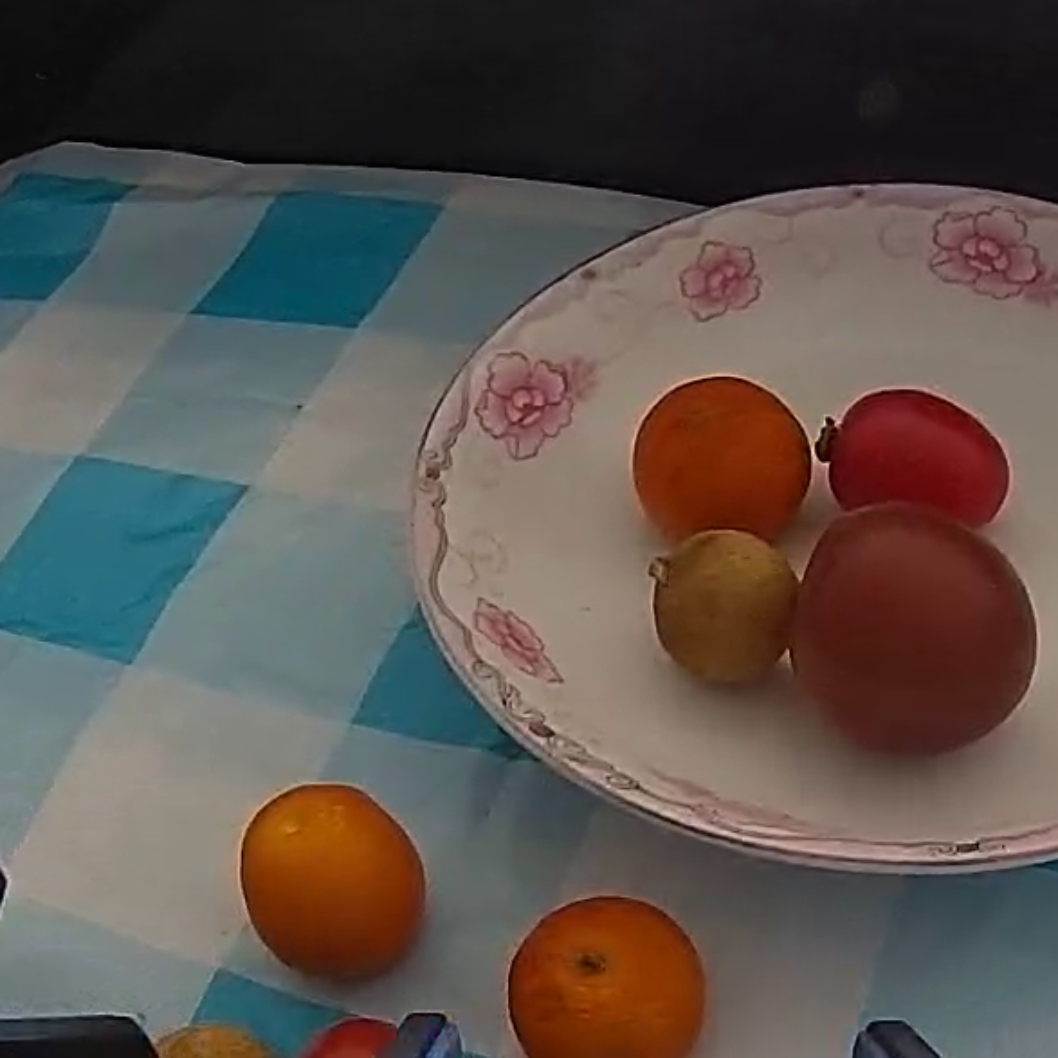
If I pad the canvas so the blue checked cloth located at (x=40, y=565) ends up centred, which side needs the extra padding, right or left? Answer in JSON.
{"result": "left"}

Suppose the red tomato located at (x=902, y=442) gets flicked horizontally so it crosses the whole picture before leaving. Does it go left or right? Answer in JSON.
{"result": "left"}

